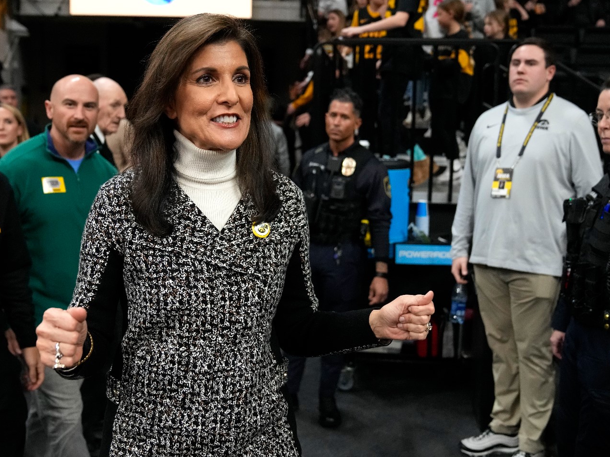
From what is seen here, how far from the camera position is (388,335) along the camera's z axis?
70.9 inches

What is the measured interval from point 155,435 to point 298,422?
3300mm

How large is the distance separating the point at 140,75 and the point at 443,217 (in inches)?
172

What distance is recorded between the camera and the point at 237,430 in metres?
1.68

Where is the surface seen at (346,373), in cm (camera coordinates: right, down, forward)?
(30, 105, 571)

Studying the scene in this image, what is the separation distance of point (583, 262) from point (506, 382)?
1.48 meters

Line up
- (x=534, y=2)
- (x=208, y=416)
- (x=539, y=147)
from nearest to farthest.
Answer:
(x=208, y=416) < (x=539, y=147) < (x=534, y=2)

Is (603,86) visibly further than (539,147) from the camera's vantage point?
No

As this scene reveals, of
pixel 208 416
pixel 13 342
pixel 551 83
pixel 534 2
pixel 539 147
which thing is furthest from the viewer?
pixel 534 2

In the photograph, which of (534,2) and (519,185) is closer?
(519,185)

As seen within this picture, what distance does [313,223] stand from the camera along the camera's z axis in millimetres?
4953

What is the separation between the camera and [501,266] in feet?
13.9

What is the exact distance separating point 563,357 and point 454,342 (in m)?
2.27

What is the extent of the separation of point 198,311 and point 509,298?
304cm

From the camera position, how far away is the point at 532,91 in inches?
166

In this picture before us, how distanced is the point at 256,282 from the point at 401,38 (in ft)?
14.8

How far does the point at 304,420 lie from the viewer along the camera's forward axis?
4964 mm

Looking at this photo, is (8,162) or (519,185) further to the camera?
(519,185)

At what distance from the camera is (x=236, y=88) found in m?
1.72

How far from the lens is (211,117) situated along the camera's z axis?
5.56 feet

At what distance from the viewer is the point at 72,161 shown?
3.55m

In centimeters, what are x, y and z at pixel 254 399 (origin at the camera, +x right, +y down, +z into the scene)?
(-11, 37, 170)

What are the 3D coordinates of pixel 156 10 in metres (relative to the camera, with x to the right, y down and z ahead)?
(-1.42, -2.07, 7.38)
